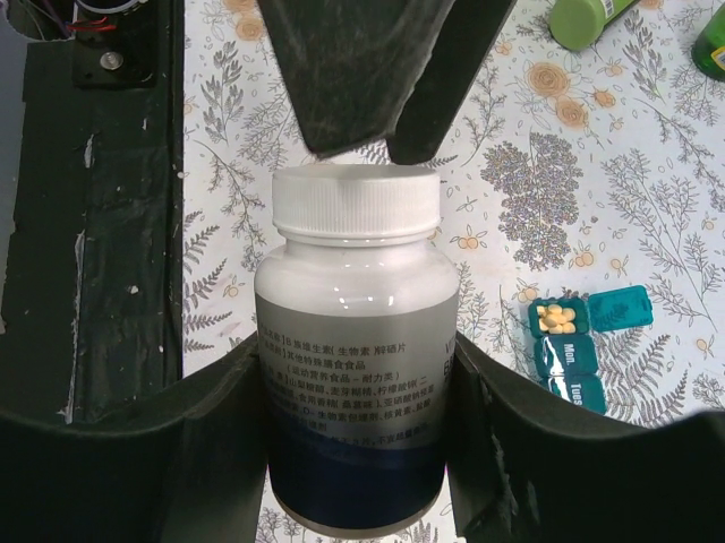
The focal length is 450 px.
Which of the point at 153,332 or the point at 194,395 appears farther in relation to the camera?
the point at 153,332

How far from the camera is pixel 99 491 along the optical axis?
52 mm

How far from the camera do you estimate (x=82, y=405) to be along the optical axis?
1.021 feet

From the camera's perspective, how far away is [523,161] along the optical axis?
387mm

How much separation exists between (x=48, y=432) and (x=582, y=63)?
0.502m

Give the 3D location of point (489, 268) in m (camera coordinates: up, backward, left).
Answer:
(0.006, -0.356, -0.101)

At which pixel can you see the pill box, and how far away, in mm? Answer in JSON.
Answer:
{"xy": [579, 351], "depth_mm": 316}

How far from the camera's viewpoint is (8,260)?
1.113 ft

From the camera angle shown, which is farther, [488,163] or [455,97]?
[488,163]

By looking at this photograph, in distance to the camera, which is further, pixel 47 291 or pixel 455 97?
pixel 47 291

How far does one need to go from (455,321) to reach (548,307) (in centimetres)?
25.0

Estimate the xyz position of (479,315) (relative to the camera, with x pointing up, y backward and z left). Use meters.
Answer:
(-0.030, -0.344, -0.090)

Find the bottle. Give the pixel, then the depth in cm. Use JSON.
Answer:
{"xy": [354, 385], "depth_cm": 9.4}

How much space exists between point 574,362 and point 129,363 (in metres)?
0.320

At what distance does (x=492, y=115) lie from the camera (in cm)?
40.0

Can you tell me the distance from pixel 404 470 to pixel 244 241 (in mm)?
280

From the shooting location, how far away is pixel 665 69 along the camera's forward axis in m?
0.426

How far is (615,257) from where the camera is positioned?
14.32 inches

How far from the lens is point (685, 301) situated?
1.166ft
